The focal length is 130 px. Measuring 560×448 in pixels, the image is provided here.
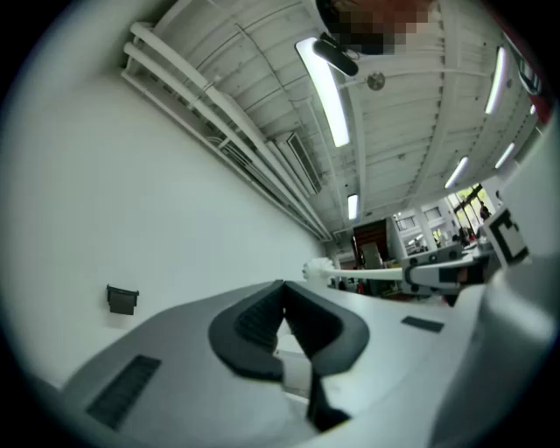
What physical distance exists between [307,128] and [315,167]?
29.06 inches

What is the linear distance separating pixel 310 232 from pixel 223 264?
3409 millimetres

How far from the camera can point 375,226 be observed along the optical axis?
399.2 cm

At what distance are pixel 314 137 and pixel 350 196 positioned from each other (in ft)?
4.575

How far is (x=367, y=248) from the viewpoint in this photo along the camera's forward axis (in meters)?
3.817

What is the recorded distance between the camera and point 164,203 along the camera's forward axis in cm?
78.2

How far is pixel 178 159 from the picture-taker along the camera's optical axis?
3.106ft

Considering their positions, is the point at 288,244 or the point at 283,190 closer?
the point at 283,190

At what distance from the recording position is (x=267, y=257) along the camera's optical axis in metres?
1.746

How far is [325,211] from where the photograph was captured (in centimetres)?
343.6

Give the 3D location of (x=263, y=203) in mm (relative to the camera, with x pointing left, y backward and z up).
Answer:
(277, -2125, 289)

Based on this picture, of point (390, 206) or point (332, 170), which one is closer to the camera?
point (332, 170)

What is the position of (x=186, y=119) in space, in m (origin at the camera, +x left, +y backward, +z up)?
(1.041, -1.057, 1.129)

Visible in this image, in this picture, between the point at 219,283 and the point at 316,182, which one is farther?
the point at 316,182

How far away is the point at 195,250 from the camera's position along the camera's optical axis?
0.916 m

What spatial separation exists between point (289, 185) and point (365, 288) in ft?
13.048

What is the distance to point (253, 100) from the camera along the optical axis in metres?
1.126
